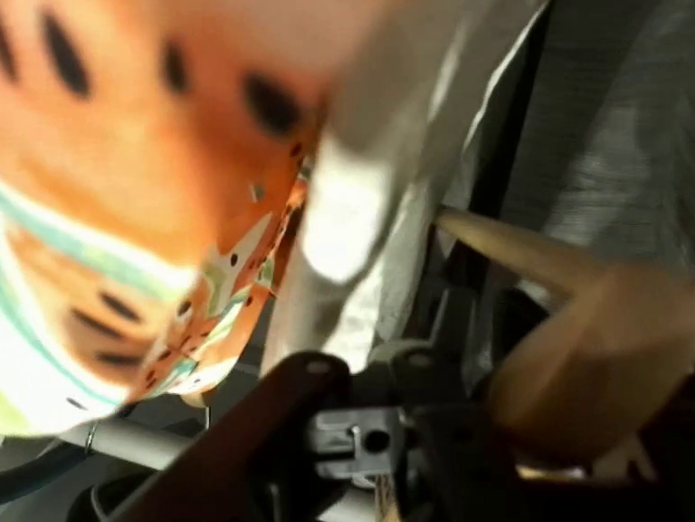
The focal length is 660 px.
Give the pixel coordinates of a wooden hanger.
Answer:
(596, 350)

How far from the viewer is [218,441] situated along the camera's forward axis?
0.339ft

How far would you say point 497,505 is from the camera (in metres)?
0.081

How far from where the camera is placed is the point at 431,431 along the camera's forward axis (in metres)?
0.096

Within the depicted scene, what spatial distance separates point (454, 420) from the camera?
9.8 cm

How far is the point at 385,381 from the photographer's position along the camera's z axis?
0.411ft

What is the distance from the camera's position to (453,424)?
9.7cm

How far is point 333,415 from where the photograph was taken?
11.6 cm

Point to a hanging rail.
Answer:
(138, 443)

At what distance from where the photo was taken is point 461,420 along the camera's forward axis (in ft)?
0.319

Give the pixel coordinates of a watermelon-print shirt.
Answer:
[81, 177]
